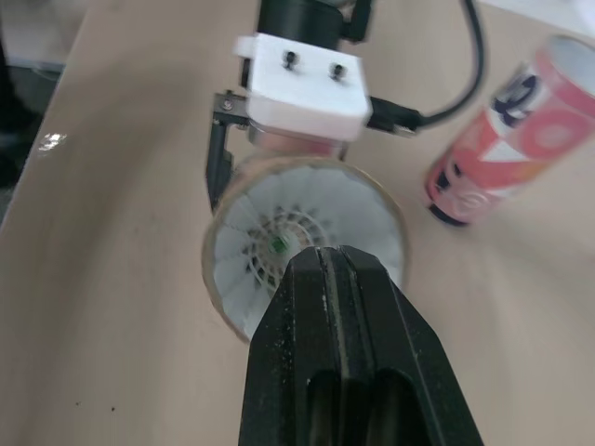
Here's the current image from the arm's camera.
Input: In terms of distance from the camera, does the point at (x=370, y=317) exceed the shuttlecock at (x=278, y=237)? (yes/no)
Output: no
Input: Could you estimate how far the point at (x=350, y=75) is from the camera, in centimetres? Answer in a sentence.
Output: From where the picture was taken, the point at (x=350, y=75) is about 15.0 cm away.
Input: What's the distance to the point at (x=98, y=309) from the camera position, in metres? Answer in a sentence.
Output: The distance from the camera to the point at (x=98, y=309) is 0.212 m.
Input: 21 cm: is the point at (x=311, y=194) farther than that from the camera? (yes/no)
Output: no
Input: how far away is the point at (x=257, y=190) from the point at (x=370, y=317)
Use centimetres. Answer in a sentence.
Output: The vector from the point at (x=370, y=317) to the point at (x=257, y=190) has a length of 6.0 cm.
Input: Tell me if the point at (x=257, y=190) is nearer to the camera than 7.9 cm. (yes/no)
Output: no
